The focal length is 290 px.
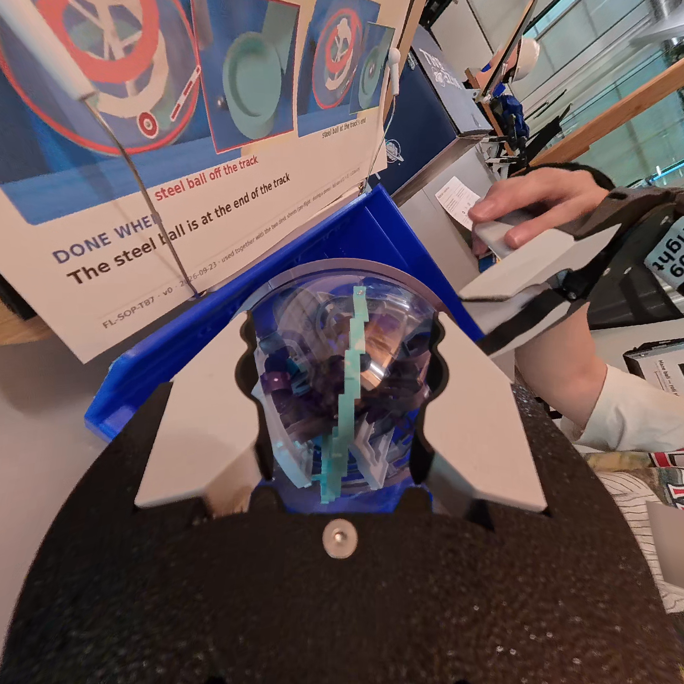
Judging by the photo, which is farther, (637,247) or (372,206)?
(372,206)

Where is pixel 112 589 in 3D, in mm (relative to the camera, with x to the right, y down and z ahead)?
(-37, 40, 47)

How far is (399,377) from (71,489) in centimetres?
18.6

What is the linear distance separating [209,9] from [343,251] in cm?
25.8

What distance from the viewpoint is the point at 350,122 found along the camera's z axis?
202 mm

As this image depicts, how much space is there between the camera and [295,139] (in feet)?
0.507

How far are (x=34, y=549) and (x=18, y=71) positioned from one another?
7.71 inches

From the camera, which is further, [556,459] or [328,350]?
[328,350]

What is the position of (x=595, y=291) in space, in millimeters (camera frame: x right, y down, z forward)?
(185, -37, 210)

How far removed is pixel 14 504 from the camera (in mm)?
141

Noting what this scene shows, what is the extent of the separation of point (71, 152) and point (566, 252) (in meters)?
0.207

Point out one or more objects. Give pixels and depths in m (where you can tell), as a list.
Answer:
- blue bin (185, 351)
- printed instruction sheet (185, 185): 0.105 m
- maze ball (344, 370): 0.126 m

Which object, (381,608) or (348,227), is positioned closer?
(381,608)

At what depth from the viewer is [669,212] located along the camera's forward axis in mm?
179

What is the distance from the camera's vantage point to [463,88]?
408 mm

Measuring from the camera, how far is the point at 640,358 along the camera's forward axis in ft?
2.519

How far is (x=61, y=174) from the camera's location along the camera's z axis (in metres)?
0.074

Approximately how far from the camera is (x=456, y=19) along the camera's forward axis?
4.942 m
